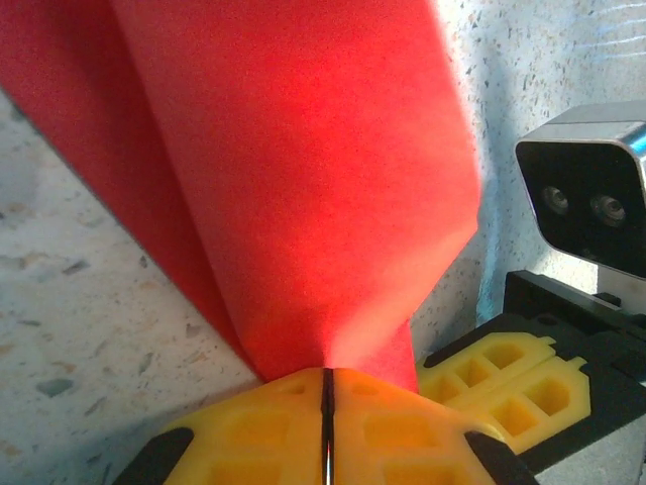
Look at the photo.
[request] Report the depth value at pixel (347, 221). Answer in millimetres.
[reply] Roughly 85 millimetres from the viewpoint.
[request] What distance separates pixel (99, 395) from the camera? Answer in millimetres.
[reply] About 61 millimetres from the camera.
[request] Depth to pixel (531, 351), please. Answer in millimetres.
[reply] 116 millimetres or so.
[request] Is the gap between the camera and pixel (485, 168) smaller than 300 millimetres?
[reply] Yes.
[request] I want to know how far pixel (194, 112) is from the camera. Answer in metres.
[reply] It's about 0.062 metres away.
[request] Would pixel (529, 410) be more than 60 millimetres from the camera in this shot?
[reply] Yes.
